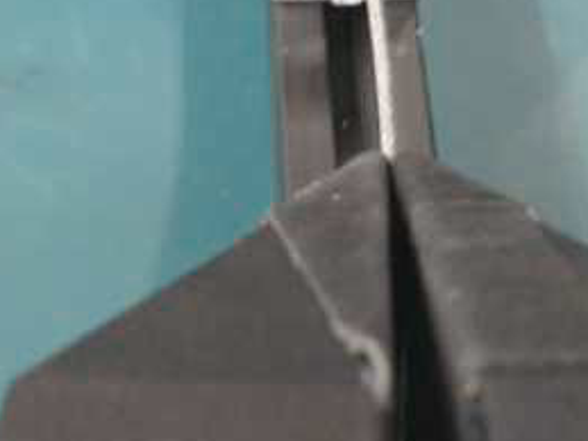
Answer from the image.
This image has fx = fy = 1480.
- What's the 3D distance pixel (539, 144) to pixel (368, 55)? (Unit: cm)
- Roughly 4.8 cm in a straight line.
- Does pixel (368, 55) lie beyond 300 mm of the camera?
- no
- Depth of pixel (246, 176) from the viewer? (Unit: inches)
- About 8.9 in from the camera.
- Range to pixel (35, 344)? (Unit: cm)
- Roughly 20.9 cm.
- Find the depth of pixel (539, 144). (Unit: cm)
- 23.2 cm.
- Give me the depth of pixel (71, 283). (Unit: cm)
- It's roughly 21.5 cm from the lens.
